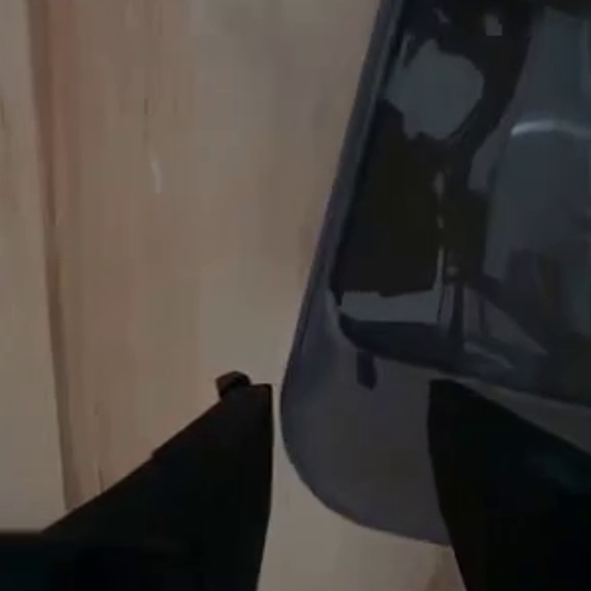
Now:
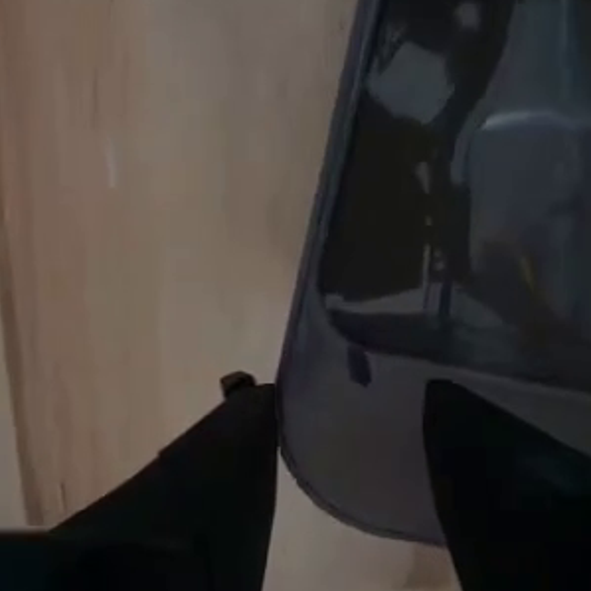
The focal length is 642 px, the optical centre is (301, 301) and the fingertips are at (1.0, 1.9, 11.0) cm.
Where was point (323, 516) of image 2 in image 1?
[341, 519]
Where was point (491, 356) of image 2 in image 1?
[502, 368]
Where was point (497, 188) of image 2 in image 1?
[518, 195]
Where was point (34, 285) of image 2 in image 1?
[81, 290]
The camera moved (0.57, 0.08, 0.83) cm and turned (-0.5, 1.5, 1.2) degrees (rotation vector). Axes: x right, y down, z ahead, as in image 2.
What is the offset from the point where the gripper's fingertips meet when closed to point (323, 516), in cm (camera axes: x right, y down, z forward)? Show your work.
Same point in image 1: (341, 519)
Lens distortion: small, but the parallax is too slight for a reliable depth
Depth by eye ≈ 21.6 cm
Right of the camera = (x - centre x) * depth / focal length = (323 - 301) * 21.6 / 642 = 0.7 cm
Down from the camera = (y - centre y) * depth / focal length = (516 - 301) * 21.6 / 642 = 7.2 cm
From the fingertips = (right, down, depth) - fingertips = (0.7, 7.2, 21.6) - (1.0, 1.9, 11.0) = (-0.3, 5.3, 10.6) cm
Would closing now pinch that exact spot? no
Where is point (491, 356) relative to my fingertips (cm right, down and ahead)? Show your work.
Same point in image 1: (502, 368)
Lens distortion: small
Corrected for the turn = (502, 368) rotated by (0.5, -1.5, -1.2) degrees = (485, 358)
Shift in x = 485 - 491 = -6 px, too small to triangulate
Depth by eye ≈ 19.3 cm
Right of the camera = (x - centre x) * depth / focal length = (491 - 301) * 19.3 / 642 = 5.7 cm
Down from the camera = (y - centre y) * depth / focal length = (356 - 301) * 19.3 / 642 = 1.7 cm
From the fingertips = (right, down, depth) - fingertips = (5.7, 1.7, 19.3) - (1.0, 1.9, 11.0) = (4.7, -0.2, 8.3) cm
Would closing now pinch that exact spot? no
